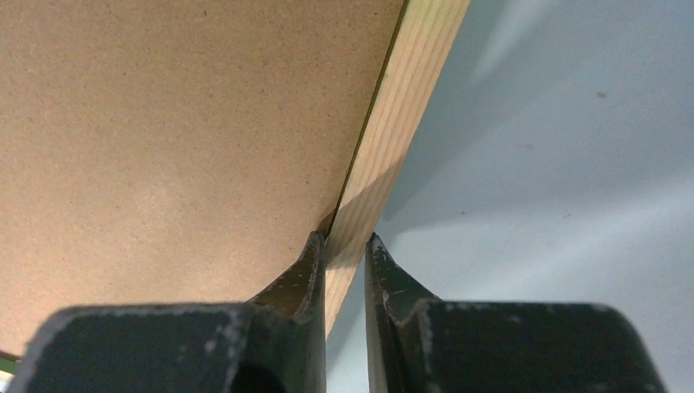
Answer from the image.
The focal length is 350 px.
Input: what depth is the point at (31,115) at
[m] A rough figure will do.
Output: 0.14 m
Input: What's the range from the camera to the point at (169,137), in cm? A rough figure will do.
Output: 14 cm
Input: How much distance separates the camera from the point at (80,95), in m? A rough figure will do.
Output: 0.14 m
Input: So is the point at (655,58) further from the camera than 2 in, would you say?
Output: Yes
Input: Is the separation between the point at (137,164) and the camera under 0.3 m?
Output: Yes
